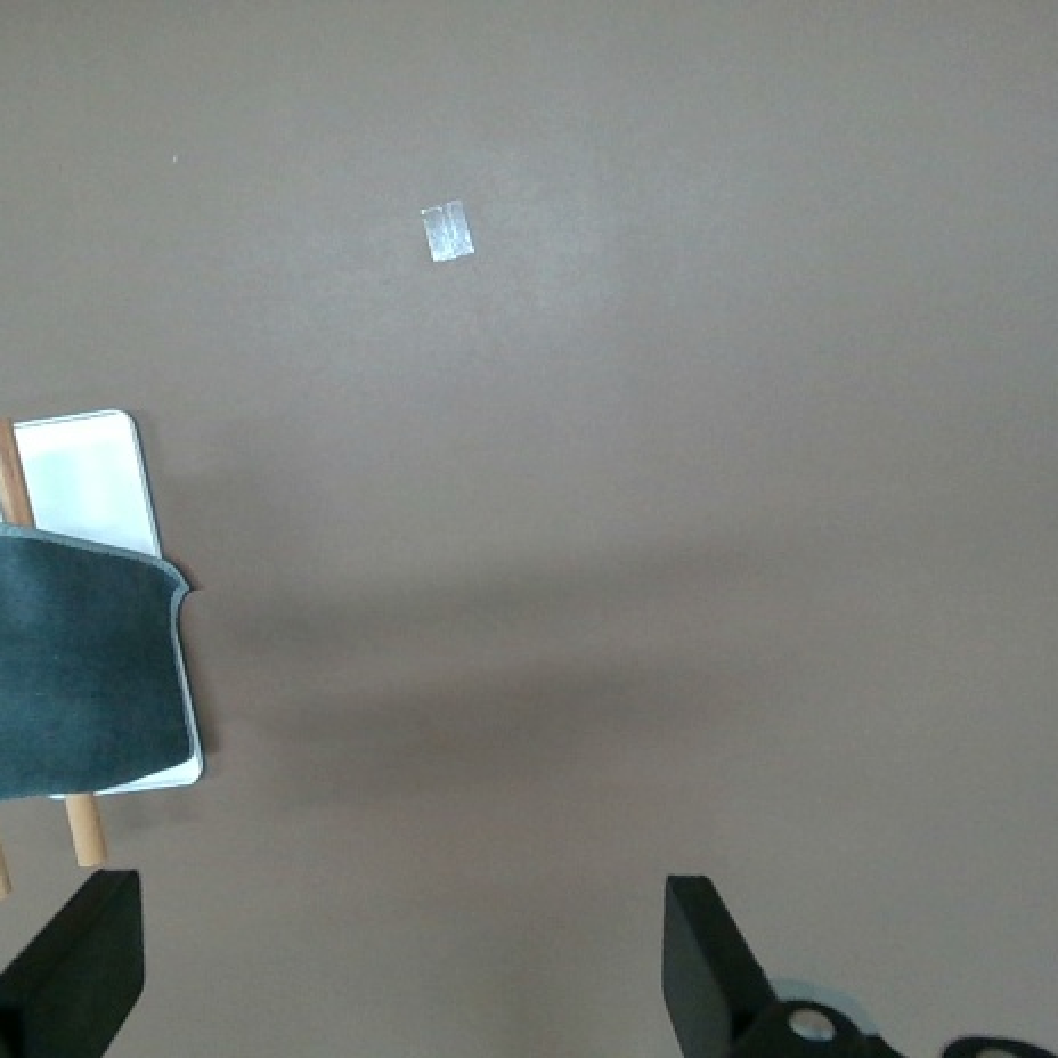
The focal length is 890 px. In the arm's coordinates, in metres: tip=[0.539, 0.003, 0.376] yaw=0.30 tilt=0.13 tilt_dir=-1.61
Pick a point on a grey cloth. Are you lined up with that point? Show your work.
Grey cloth: at (28, 682)
Going straight down, the gripper lands at: (472, 528)
Gap right in the image ≈ -0.217 m
Gap up in the image ≈ -0.052 m
Image right, in the arm's axes = (cos(yaw), sin(yaw)) = (cos(0.30), sin(0.30)) = (0.955, 0.296)
Image up, in the arm's axes = (-sin(yaw), cos(yaw)) = (-0.296, 0.955)
Move = gap right × image right + gap up × image up = -0.217 × (0.955, 0.296) + (-0.052) × (-0.296, 0.955) = (-0.192, -0.114) m
Goal = tip + move = (0.539, 0.003) + (-0.192, -0.114) = (0.347, -0.111) m
Distance to move = √((-0.192)² + (-0.114)²) = 0.223 m
Lined up (within 0.02 m)? 0.223 ≥ 0.02, so no
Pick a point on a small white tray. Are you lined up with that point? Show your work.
Small white tray: at (83, 457)
Going straight down, the gripper lands at: (472, 528)
Gap right in the image ≈ -0.233 m
Gap up in the image ≈ 0.049 m
Image right, in the arm's axes = (cos(yaw), sin(yaw)) = (cos(0.30), sin(0.30)) = (0.955, 0.296)
Image up, in the arm's axes = (-sin(yaw), cos(yaw)) = (-0.296, 0.955)
Move = gap right × image right + gap up × image up = -0.233 × (0.955, 0.296) + 0.049 × (-0.296, 0.955) = (-0.237, -0.022) m
Goal = tip + move = (0.539, 0.003) + (-0.237, -0.022) = (0.302, -0.019) m
Distance to move = √((-0.237)² + (-0.022)²) = 0.238 m
Lined up (within 0.02 m)? 0.238 ≥ 0.02, so no
